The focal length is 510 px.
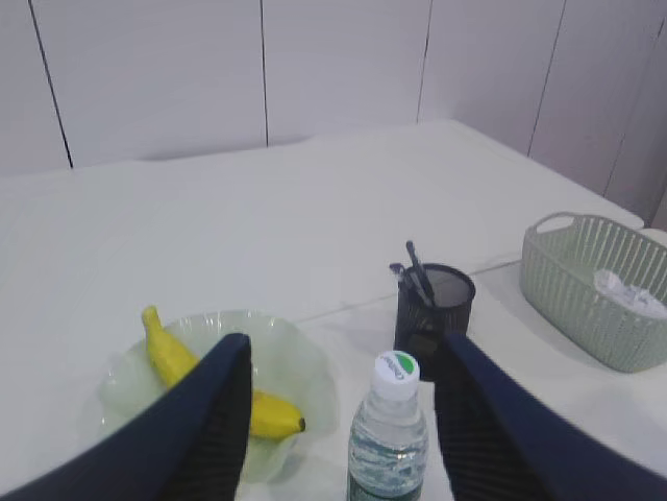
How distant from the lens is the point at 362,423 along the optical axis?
365 millimetres

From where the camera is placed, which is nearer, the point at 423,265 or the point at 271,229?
the point at 423,265

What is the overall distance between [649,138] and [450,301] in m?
1.51

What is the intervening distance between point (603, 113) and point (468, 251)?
104.6cm

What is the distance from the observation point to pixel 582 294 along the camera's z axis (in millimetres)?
590

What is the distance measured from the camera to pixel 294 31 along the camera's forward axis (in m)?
1.06

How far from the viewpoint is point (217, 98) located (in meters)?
1.06

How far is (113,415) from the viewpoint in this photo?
470mm

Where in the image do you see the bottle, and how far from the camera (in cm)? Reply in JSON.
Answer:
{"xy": [388, 439], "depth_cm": 35.6}

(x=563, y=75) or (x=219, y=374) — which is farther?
(x=563, y=75)

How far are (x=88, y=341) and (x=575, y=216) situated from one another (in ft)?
2.17

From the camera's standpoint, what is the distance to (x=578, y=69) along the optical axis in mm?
1437

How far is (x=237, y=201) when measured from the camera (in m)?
0.93

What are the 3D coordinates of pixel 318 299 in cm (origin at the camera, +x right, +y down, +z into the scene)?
(-2.2, 8.8, 69.6)

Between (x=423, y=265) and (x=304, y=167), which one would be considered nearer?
(x=423, y=265)

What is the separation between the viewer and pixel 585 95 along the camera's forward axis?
149.8 centimetres

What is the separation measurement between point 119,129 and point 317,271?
0.55 meters

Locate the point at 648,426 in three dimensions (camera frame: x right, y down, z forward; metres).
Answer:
(0.322, 0.197, 0.530)
